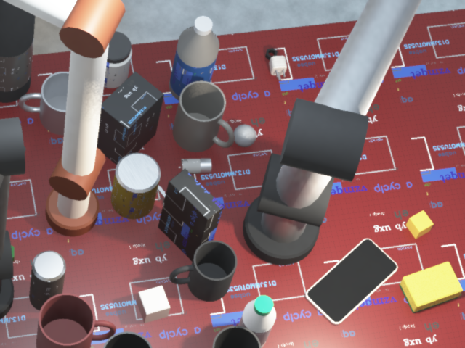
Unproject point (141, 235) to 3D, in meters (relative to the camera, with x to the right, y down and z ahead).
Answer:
(-0.153, 0.103, 2.875)

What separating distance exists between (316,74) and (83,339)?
70.3 centimetres

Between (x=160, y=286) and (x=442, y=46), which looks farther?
(x=442, y=46)

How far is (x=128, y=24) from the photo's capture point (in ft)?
13.033

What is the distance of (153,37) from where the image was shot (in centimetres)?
396.6

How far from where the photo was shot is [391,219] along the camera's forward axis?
2.954 meters

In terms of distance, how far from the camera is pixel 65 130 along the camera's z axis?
8.512 ft

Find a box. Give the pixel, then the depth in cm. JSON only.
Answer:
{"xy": [128, 118], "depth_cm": 280.5}

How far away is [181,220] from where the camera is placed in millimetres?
2789

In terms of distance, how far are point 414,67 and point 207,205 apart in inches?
22.91

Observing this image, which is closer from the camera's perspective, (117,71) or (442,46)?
(117,71)

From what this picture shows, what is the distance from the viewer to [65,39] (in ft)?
7.636

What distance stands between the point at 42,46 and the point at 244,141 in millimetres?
1095

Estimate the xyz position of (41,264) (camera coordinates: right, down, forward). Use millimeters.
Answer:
(-298, 141, 2681)

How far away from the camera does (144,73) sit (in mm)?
3015

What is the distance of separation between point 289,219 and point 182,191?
0.600 ft

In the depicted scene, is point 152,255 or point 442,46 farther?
point 442,46

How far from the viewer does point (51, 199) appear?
2.842 m

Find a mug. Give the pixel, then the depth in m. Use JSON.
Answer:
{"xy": [208, 271], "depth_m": 2.858}
